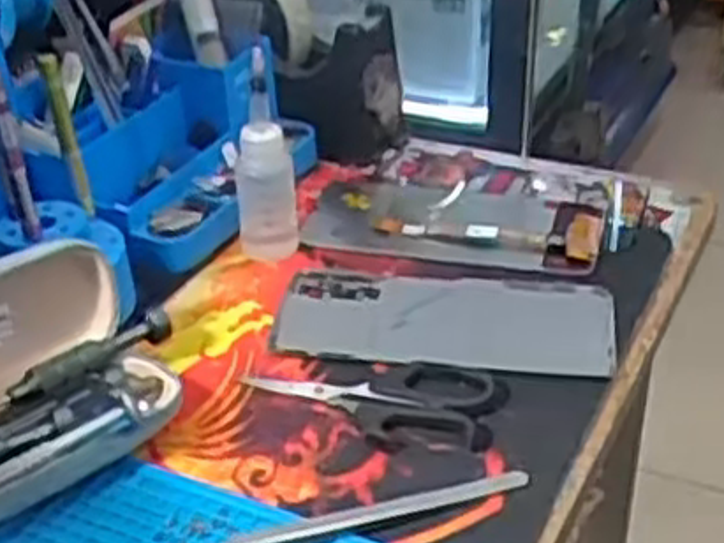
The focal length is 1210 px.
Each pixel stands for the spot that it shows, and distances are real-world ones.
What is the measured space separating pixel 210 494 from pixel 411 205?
24.5 centimetres

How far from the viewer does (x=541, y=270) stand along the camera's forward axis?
62.6 centimetres

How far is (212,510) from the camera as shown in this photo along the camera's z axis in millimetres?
474

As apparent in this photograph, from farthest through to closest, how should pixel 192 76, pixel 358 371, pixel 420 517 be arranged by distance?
pixel 192 76
pixel 358 371
pixel 420 517

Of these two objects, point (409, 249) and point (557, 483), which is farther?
point (409, 249)

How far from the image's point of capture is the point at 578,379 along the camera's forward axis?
54.4 cm

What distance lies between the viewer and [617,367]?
0.560m

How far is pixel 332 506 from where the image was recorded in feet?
1.552

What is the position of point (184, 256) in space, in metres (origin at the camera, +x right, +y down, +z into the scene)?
(-0.093, -0.008, 0.628)

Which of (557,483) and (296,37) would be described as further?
(296,37)

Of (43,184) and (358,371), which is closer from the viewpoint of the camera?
(358,371)

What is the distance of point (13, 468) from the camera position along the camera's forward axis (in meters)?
0.465

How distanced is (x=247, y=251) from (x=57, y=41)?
0.145 m

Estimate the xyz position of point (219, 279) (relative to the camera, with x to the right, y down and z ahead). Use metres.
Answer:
(-0.074, 0.004, 0.619)

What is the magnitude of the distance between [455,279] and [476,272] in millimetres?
13

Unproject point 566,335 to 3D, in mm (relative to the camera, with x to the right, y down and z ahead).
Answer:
(95, 30, 571)

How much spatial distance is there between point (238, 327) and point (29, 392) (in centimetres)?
12.0

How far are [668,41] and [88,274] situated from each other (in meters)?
2.291

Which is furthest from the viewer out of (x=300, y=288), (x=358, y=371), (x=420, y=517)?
(x=300, y=288)

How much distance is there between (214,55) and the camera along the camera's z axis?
68.1 centimetres

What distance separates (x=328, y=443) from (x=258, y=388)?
0.049 meters

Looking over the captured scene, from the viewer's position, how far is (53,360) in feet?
1.677

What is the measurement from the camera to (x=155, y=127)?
2.176ft
